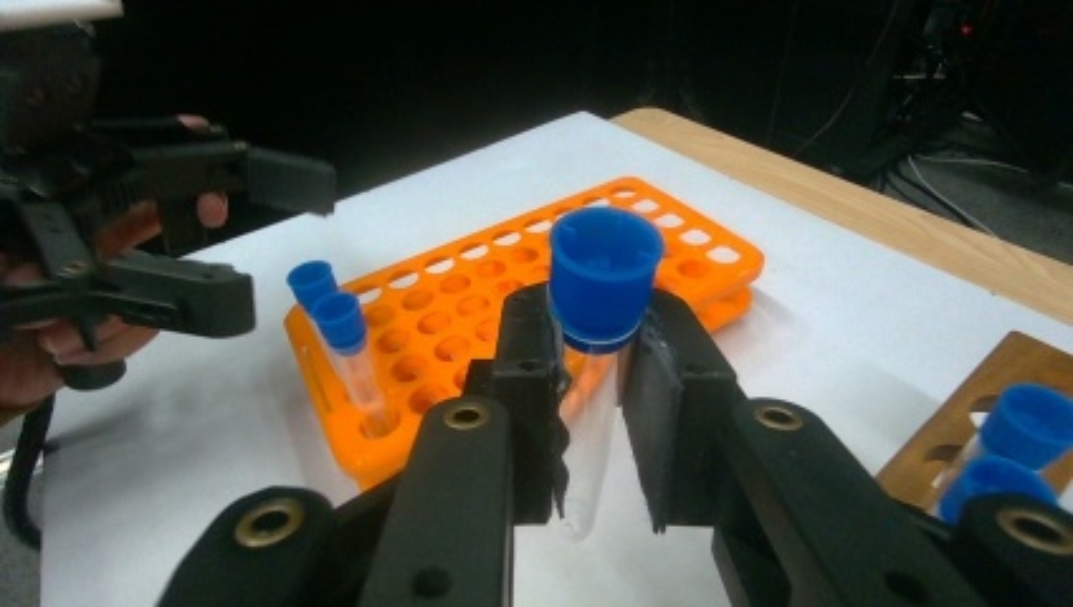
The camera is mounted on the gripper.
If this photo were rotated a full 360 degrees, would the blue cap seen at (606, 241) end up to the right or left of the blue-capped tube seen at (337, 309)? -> Right
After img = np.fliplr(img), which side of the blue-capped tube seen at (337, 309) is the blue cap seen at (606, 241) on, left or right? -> Left
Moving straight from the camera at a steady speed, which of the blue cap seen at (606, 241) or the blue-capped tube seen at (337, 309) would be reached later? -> The blue-capped tube
